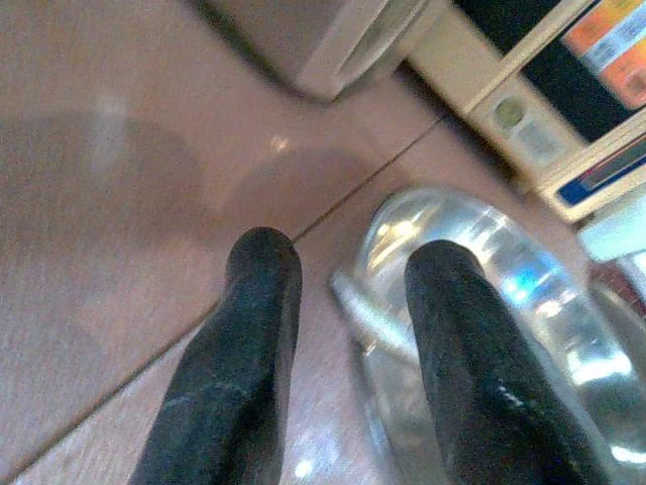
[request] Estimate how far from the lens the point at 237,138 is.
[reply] 18.3 cm.
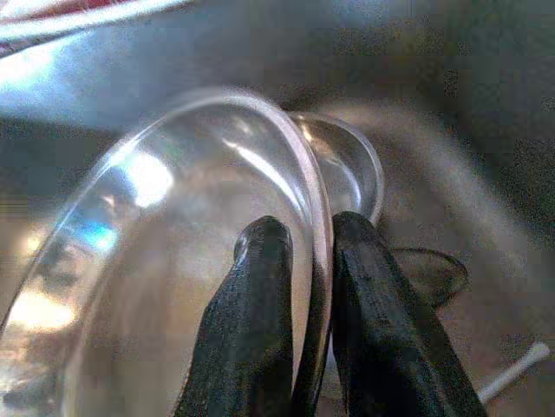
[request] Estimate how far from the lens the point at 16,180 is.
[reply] 26.3 cm.
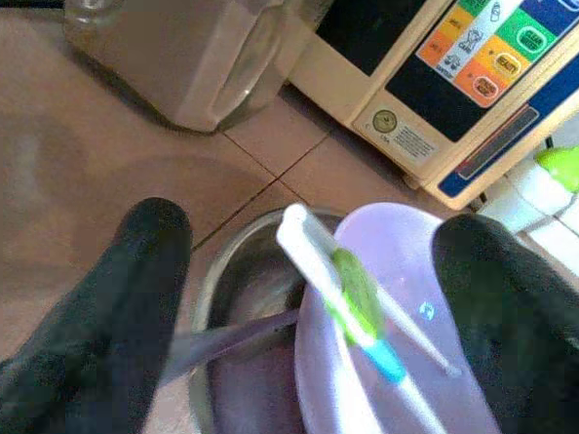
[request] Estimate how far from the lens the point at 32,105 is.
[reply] 19.3 cm.
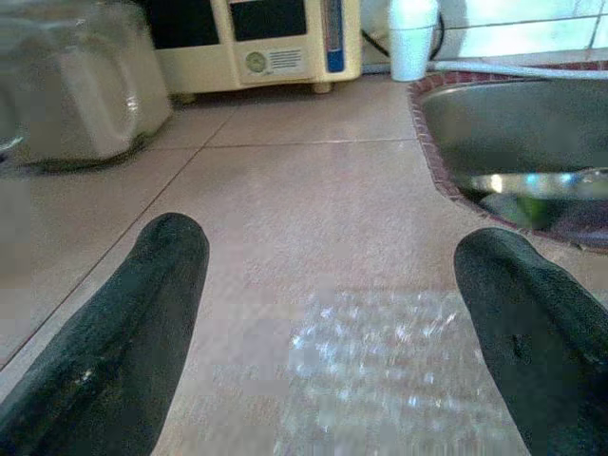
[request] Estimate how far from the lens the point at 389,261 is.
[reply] 18.5 cm.
